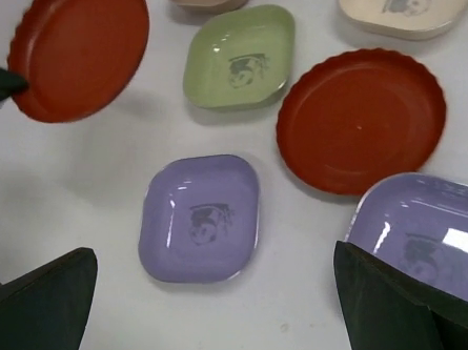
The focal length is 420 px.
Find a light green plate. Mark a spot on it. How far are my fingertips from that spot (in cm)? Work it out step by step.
Where the fingertips would meet: pixel (214, 254), depth ≈ 14.9 cm
Light green plate: pixel (240, 58), depth ≈ 54.5 cm
Ahead = object depth - fingertip depth = 54.5 - 14.9 = 39.6 cm
Right of the fingertips ≈ 2.0 cm
Down from the fingertips ≈ -20.6 cm
Total distance = √(ahead² + right² + down²) = √(39.6² + 2.0² + (-20.6)²) = 44.7 cm
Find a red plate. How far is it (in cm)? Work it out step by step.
Location: (361, 119)
Edge pixels: (281, 153), (439, 85)
Size in the image = √((439 - 281)² + (153 - 85)²) = 172 px
Actual size ≈ 17.3 cm
Depth = focal length × actual size / size in the image = 420 × 17.3 / 172 = 42.2 cm
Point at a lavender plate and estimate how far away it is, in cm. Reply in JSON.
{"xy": [460, 239], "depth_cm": 37.2}
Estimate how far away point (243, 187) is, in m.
0.478
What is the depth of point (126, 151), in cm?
56.9
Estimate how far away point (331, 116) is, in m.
0.464
